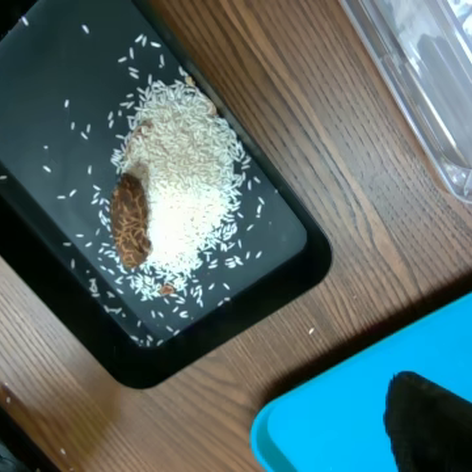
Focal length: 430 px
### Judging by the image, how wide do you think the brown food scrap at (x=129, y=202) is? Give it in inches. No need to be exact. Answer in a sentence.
The brown food scrap at (x=129, y=202) is approximately 1 in in width.

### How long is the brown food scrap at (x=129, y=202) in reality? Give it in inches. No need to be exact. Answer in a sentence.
The estimated length of the brown food scrap at (x=129, y=202) is 3 in.

